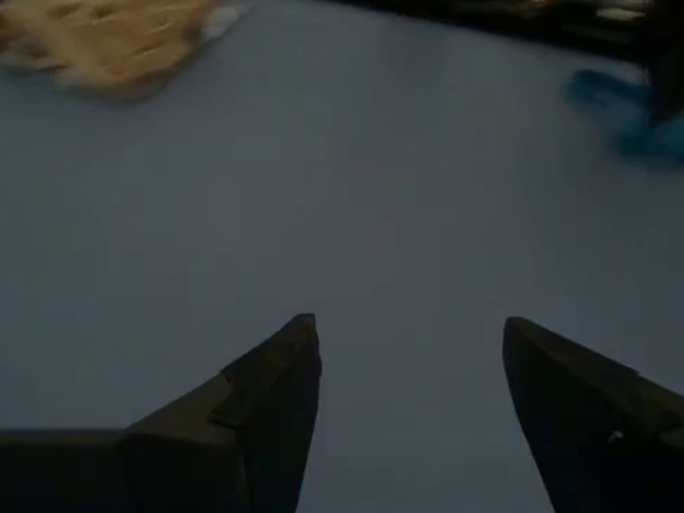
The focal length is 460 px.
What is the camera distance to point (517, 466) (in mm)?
235

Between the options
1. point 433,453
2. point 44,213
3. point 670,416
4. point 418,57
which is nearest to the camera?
point 670,416

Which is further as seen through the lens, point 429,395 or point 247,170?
point 247,170

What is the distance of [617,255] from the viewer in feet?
1.085

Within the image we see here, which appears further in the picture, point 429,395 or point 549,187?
point 549,187

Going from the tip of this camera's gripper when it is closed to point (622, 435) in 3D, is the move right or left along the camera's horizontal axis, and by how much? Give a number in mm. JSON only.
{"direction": "right", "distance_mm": 21}

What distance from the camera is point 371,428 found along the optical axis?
0.243 metres

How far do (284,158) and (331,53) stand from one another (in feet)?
0.541

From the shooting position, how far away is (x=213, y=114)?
38.8cm

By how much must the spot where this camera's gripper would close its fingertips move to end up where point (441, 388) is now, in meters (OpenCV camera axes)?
(0.038, 0.055, 0.150)

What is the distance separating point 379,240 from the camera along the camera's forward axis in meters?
0.321

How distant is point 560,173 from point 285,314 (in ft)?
0.877

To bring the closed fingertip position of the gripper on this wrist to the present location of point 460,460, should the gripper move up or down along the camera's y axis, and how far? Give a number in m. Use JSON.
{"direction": "down", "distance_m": 0.087}

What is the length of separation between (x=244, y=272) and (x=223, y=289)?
17 millimetres

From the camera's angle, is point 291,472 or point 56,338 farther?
point 56,338

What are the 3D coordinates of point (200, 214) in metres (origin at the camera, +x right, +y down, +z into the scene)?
(-0.096, -0.029, 0.322)

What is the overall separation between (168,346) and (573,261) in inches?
10.85

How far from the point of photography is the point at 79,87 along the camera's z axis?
1.269 ft

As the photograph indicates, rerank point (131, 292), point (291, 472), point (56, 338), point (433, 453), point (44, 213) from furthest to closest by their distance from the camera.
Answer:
point (44, 213) → point (131, 292) → point (56, 338) → point (433, 453) → point (291, 472)

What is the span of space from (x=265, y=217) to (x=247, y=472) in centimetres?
27.3

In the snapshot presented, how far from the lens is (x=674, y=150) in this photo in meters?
0.411

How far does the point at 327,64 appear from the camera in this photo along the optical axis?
0.449m

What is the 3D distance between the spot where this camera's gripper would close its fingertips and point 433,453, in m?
0.156

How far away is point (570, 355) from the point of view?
8.1cm

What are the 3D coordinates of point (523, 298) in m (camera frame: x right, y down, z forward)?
(0.122, 0.028, 0.301)

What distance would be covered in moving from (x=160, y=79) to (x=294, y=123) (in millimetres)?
124

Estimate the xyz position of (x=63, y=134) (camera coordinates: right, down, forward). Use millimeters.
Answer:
(-207, -91, 359)
